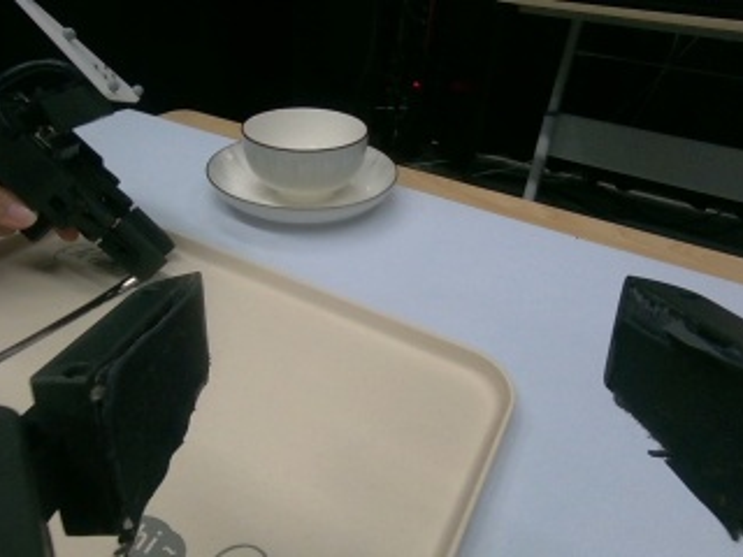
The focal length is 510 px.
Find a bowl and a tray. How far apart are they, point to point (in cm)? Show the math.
Bowl: at (291, 152), depth ≈ 40.8 cm
Tray: at (330, 460), depth ≈ 25.2 cm
Offset in the image plane ≈ 19.7 cm
Depth offset = 40.8 − 25.2 = 15.6 cm
Total distance = √(offset in the image plane² + depth offset²) = √(19.7² + 15.6²) = 25.1 cm
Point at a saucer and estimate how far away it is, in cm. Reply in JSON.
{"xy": [235, 177], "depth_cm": 49.2}
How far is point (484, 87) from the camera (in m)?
1.924
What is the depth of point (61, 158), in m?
0.309
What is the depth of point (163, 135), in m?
0.613
